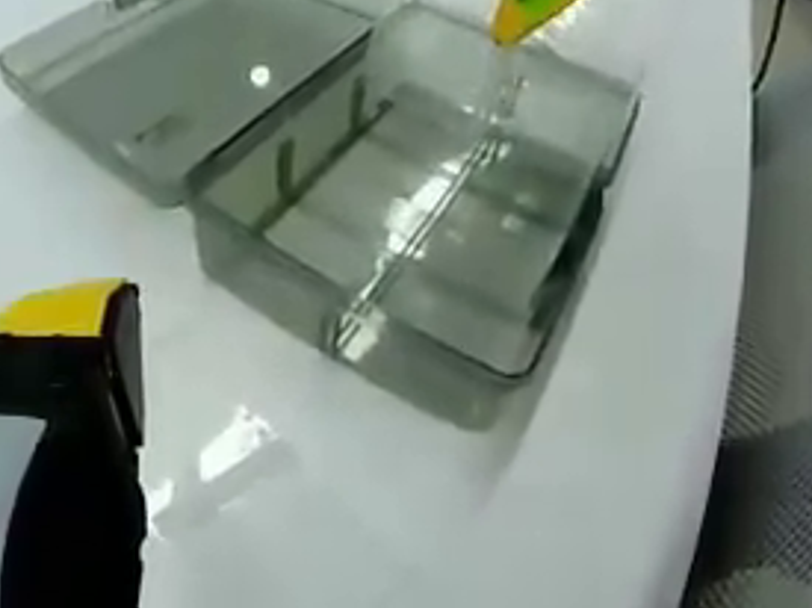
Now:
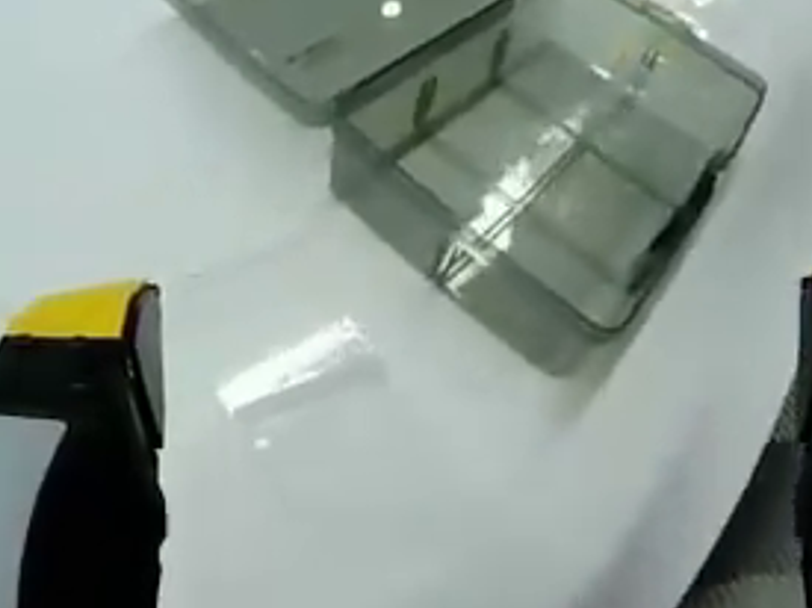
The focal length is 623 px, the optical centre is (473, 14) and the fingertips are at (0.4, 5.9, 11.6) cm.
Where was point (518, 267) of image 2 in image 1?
[411, 325]
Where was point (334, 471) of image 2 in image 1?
[265, 567]
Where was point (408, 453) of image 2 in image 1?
[337, 537]
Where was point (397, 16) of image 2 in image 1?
[266, 82]
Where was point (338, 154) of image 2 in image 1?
[203, 233]
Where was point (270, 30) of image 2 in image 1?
[114, 112]
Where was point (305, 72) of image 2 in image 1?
[156, 150]
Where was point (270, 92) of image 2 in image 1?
[124, 177]
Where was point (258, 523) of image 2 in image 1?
out of view
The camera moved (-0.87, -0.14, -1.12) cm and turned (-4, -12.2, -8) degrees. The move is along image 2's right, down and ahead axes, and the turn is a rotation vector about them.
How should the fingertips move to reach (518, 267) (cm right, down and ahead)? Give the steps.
Match in image 1: (411, 325)
Lens distortion: too large to triangulate
Estimated depth ≈ 16.5 cm
Right of the camera ≈ 1.3 cm
Down from the camera ≈ 7.1 cm
Offset = (right, down, depth) - fingertips = (1.3, 7.1, 16.5) - (0.4, 5.9, 11.6) = (0.9, 1.2, 4.9) cm
Between the fingers? no
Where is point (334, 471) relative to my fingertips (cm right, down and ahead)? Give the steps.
Match in image 1: (265, 567)
Lens distortion: too large to triangulate
Estimated depth ≈ 14.1 cm
Right of the camera ≈ -4.0 cm
Down from the camera ≈ 13.2 cm
Offset = (right, down, depth) - fingertips = (-4.0, 13.2, 14.1) - (0.4, 5.9, 11.6) = (-4.4, 7.3, 2.5) cm
Between the fingers? no
